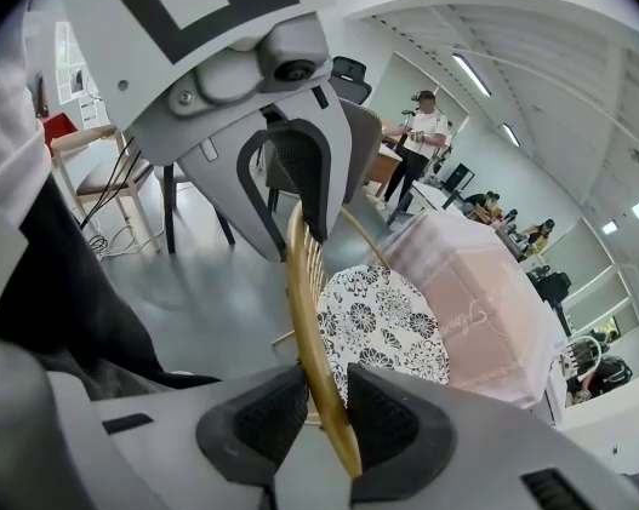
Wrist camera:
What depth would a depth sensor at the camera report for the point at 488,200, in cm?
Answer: roughly 366.8 centimetres
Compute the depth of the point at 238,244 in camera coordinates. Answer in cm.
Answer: roughly 101.9 centimetres
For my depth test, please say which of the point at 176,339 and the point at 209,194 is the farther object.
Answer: the point at 176,339
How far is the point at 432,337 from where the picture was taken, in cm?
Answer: roughly 43.2 centimetres
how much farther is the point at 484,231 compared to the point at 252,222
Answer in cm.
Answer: roughly 53.8 centimetres
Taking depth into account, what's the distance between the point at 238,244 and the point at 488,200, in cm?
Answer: roughly 569.7 centimetres
